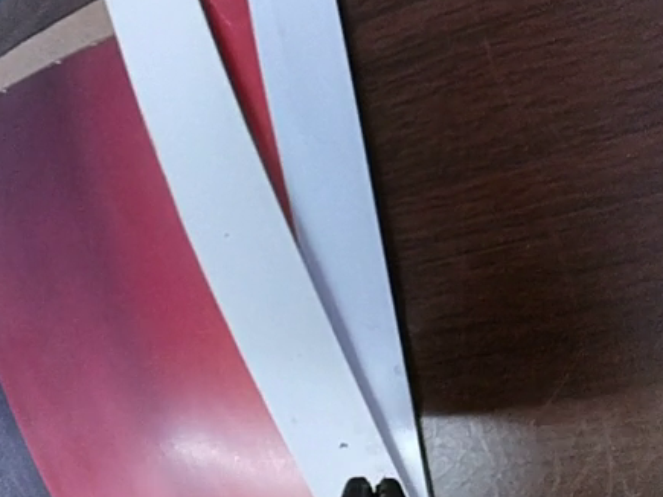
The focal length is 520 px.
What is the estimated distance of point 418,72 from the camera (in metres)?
0.091

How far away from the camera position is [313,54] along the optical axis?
95 millimetres

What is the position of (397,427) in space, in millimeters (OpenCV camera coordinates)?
(14, 40, 110)

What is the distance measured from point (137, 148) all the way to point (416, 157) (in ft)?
0.210

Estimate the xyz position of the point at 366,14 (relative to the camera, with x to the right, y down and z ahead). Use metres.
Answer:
(0.006, -0.044, 0.091)

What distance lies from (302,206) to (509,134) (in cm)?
4.3

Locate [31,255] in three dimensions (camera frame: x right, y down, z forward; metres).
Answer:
(-0.089, 0.003, 0.135)

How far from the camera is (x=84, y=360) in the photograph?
0.452 ft

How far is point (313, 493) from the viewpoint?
123 millimetres

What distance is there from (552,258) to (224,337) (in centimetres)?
7.4

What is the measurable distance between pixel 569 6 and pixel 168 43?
0.083 meters

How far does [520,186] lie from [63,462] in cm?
17.2

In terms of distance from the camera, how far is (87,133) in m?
0.118

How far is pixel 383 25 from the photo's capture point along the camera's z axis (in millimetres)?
90

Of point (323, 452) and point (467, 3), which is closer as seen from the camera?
point (467, 3)

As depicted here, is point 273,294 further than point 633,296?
Yes

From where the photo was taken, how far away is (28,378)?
5.97 inches

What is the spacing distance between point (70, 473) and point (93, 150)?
11.8 centimetres

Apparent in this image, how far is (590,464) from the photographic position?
99mm

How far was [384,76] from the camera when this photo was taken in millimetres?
93

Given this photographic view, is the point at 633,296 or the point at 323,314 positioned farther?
the point at 323,314
